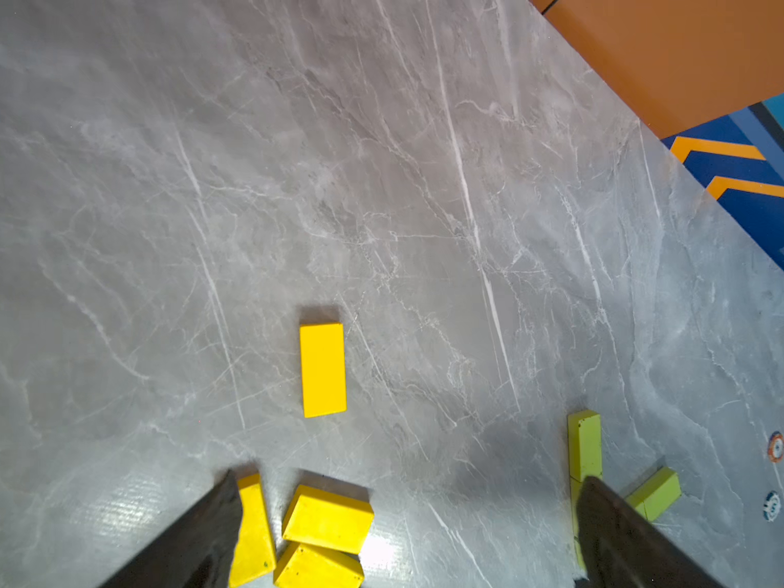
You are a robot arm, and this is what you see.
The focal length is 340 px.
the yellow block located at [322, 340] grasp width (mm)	29
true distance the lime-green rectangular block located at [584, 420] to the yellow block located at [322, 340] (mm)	268
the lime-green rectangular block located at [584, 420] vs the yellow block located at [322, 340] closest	yellow block
